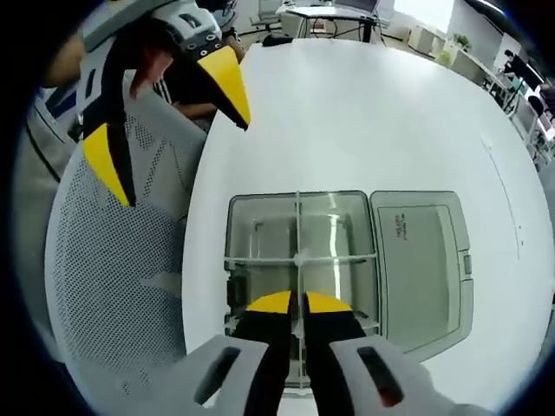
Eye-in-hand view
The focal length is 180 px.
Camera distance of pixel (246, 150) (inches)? 9.1 inches.
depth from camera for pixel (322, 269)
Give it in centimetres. 16.9 centimetres or so.
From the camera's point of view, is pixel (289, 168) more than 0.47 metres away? no
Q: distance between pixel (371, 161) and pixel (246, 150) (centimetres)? That's roughly 16.3 centimetres.
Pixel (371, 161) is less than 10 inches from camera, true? yes
